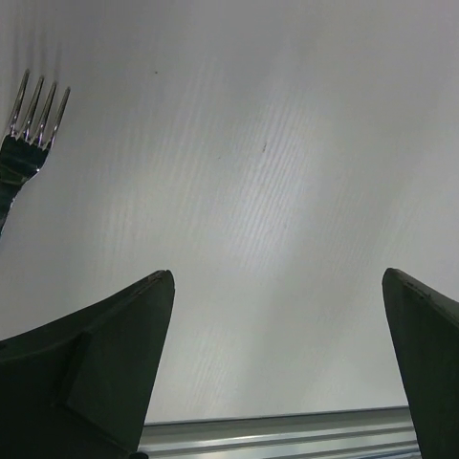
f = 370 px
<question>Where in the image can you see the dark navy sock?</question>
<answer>I'd need a view that shows the dark navy sock, and this one doesn't.</answer>
<question>Find a fork and give the pixel.</question>
<answer>(10,172)</answer>
<question>What lateral offset separates the aluminium rail at pixel (271,429) from the gripper's fingertips? Answer in mm.</question>
<answer>5 mm to the left</answer>
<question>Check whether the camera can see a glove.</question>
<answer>no</answer>
